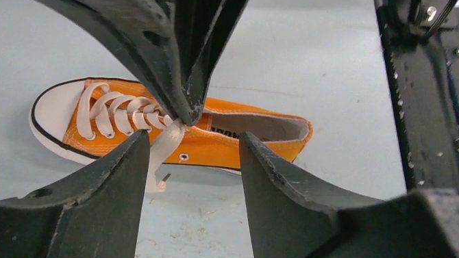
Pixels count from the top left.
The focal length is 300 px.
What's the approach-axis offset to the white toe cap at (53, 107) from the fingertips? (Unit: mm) 84 mm.
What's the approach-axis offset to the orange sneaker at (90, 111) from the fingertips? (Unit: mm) 75 mm.
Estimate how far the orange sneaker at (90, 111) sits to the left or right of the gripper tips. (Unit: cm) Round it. 9 cm left.
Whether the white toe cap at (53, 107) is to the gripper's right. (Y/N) N.
